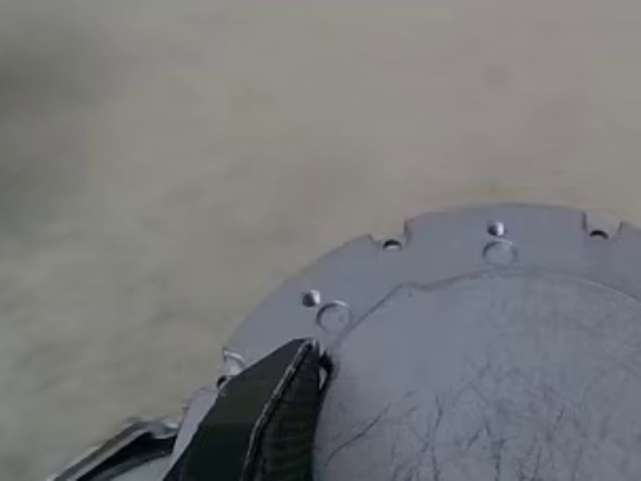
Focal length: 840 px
Is the lid at column 538, row 477 more than 20 centimeters from where the picture was taken? Return a boolean.
False
Is pixel column 398, row 282 more than 9 centimeters from where the picture was taken? Return a boolean.
True
Is pixel column 142, row 348 more than 8 centimeters from where the picture was taken? Return a boolean.
True
Is pixel column 197, row 458 more than 3.2 centimeters from where the picture was taken? Return a boolean.
True
